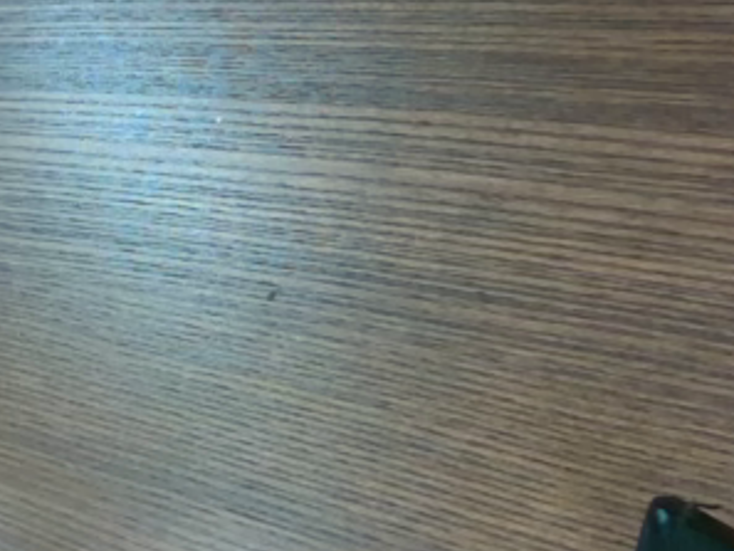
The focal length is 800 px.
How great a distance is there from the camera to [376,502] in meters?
0.185

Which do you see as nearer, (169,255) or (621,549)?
(621,549)

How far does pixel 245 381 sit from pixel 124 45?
3.67 inches

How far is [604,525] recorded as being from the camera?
6.68 inches

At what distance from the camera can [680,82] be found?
0.162 meters

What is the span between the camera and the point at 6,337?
0.219 m

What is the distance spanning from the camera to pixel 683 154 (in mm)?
162

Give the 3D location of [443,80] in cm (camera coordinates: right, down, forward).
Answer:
(1.6, -4.2, 17.6)

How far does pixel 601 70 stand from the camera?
16.6 centimetres

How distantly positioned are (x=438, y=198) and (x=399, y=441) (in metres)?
0.054

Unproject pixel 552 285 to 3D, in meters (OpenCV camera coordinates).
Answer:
(0.037, 0.002, 0.171)

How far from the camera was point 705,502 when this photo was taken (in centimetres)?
16.4

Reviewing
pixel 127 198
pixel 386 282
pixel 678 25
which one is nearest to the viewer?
pixel 678 25

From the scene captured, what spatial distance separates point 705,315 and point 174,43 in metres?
0.135

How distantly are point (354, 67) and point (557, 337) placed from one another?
2.89 inches

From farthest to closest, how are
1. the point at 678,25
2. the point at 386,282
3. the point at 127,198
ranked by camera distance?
the point at 127,198 > the point at 386,282 > the point at 678,25

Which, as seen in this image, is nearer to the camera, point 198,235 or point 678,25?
point 678,25

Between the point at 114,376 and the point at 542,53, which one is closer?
the point at 542,53

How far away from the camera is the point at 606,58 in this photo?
0.166 metres

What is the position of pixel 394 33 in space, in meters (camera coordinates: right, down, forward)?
(0.006, -0.054, 0.179)

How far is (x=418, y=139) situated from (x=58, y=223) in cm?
10.3

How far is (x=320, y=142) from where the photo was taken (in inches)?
7.33

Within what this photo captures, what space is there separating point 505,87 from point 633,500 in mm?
87
